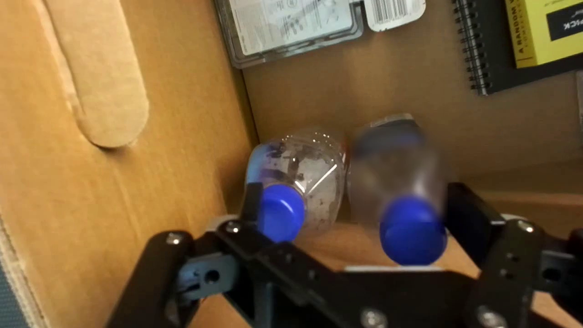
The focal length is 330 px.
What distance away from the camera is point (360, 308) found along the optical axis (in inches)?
2.82

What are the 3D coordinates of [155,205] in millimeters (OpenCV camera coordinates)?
(-69, 20, 166)

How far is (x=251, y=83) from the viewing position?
1.083 feet

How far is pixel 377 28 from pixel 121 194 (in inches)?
9.39

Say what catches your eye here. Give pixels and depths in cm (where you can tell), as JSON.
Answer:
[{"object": "clear plastic package", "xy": [291, 28]}, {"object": "spiral notebook", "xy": [497, 50], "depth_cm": 27.8}, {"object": "yellow pack", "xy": [546, 31], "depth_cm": 24.4}]

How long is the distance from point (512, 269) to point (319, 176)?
122 mm

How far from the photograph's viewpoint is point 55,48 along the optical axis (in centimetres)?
12.8

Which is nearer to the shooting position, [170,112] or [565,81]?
[170,112]

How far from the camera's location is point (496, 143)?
30.1 centimetres

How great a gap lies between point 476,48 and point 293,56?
0.158 meters

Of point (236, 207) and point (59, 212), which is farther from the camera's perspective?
point (236, 207)

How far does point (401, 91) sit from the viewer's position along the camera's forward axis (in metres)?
0.307

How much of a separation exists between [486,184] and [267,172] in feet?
0.725

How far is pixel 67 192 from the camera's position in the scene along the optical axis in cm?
12.1

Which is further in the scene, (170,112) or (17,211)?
(170,112)

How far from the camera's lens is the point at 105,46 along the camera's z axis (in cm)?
13.7

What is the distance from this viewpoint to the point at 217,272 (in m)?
0.115

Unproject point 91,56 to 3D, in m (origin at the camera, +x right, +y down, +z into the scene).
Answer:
(-0.082, -0.044, 0.136)
